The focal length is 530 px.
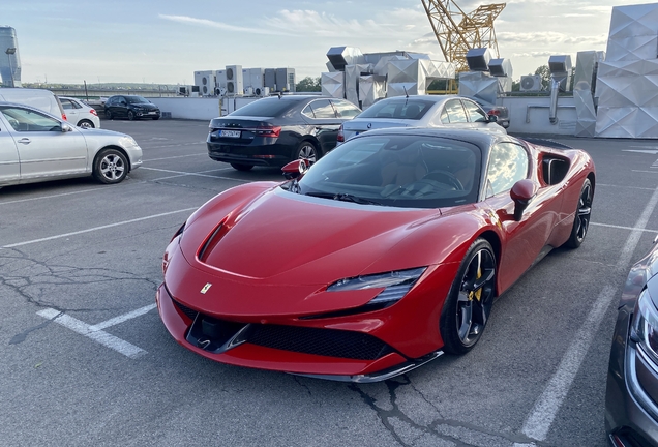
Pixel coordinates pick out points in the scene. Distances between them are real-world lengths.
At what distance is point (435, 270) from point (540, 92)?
104ft

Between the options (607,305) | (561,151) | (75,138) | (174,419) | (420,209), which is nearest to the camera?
(174,419)

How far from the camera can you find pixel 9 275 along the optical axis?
451 cm

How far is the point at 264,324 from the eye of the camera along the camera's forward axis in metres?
2.58

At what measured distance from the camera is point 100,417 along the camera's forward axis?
8.23 feet

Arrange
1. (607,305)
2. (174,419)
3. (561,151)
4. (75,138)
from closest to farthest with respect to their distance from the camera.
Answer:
(174,419)
(607,305)
(561,151)
(75,138)

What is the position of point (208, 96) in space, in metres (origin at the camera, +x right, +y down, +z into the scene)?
(-8.15, -8.57, 35.50)

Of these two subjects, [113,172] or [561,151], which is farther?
[113,172]

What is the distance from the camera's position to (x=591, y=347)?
128 inches

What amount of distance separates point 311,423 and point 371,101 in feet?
70.6

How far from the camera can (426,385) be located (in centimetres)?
280

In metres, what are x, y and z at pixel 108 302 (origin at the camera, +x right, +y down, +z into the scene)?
(-1.64, 0.59, 3.90)

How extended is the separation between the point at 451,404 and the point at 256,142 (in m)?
7.18

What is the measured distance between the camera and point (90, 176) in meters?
9.53

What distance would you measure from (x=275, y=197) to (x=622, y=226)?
4549mm

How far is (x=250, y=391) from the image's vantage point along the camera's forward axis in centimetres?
273

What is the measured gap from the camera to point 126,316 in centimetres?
366

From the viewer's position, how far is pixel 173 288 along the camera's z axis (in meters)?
2.91

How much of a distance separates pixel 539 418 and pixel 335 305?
1.12 metres

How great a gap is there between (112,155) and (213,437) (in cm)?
782

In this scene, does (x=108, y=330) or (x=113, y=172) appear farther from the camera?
(x=113, y=172)

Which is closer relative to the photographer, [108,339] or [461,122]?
[108,339]

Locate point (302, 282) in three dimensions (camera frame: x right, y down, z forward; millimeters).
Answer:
(-132, 298, 2629)
